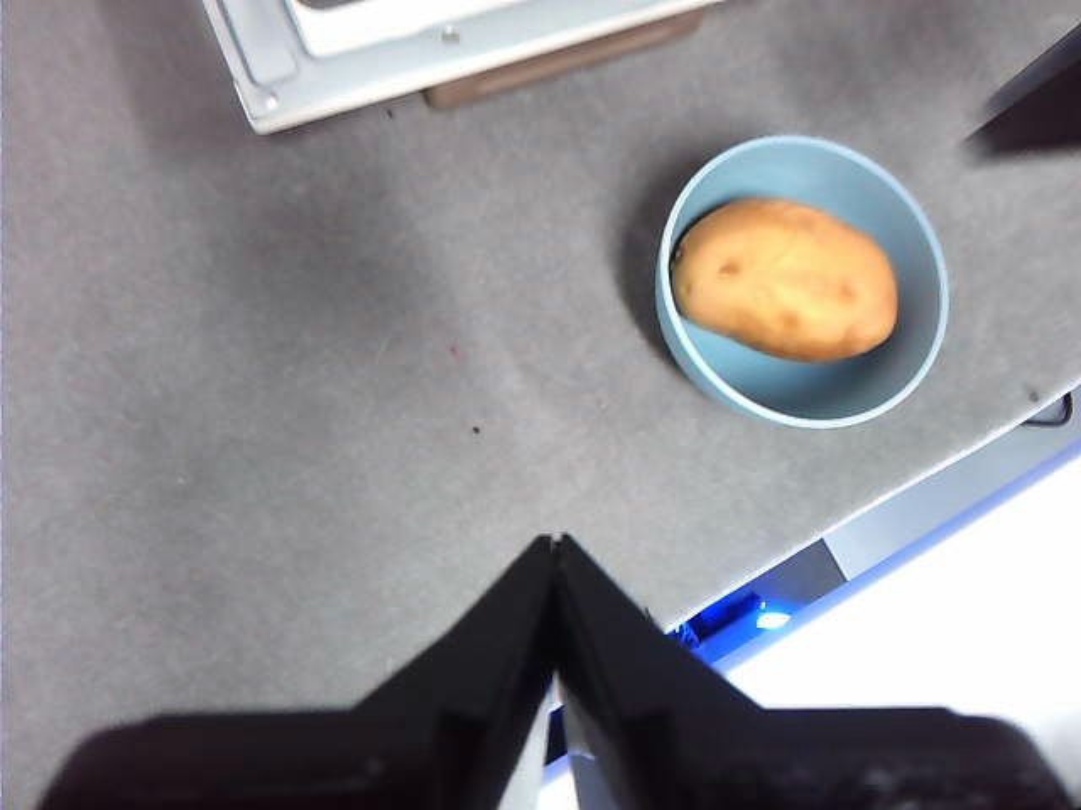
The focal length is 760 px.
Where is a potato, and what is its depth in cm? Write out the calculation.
Position in the image: (771, 274)
Endpoints: (682, 239), (896, 319)
Apparent size = sqrt((896 - 682)**2 + (319 - 239)**2) = 228 px
Real size ~ 9.1 cm
Distance from the camera = focal length * real size / apparent size = 760 * 9.1 / 228 = 30.3 cm
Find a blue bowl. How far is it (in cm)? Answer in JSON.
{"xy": [820, 172], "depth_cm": 32.4}
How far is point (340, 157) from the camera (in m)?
0.338
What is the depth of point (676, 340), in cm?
30.2
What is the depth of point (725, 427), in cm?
34.6
